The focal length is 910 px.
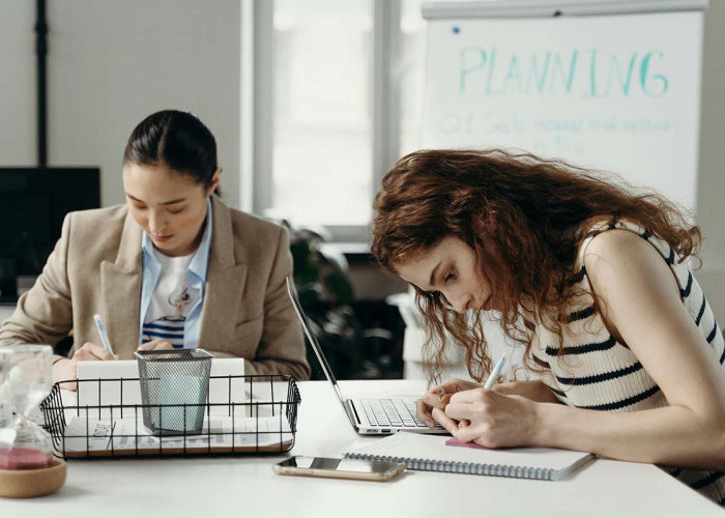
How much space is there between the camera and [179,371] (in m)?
1.23

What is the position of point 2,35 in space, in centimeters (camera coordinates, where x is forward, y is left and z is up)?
(349, 138, 85)

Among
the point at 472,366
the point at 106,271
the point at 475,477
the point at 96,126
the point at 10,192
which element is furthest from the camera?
the point at 96,126

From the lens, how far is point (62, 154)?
11.8ft

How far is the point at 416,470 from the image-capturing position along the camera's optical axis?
112cm

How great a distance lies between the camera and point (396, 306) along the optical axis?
400 centimetres

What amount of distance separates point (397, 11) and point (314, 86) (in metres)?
0.50

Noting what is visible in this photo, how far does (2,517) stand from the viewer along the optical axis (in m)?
0.92

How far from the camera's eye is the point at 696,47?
296 centimetres

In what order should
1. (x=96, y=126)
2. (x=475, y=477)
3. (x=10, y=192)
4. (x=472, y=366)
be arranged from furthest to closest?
(x=96, y=126) > (x=10, y=192) > (x=472, y=366) > (x=475, y=477)

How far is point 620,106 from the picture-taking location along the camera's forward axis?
9.84ft

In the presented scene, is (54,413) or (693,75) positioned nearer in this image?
(54,413)

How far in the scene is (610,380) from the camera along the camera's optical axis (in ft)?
4.29

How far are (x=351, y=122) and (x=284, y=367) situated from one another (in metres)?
2.26

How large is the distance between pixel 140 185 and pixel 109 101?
5.75 ft

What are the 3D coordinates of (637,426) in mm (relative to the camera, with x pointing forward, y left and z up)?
(1174, -355, -216)

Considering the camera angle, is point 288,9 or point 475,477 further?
point 288,9

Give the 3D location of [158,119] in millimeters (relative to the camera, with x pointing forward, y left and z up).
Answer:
(1996, 446, 305)

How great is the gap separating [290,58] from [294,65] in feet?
0.12

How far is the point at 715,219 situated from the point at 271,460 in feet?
9.02

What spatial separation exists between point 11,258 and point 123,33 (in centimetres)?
118

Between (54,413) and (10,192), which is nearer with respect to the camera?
(54,413)

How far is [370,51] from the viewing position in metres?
4.09
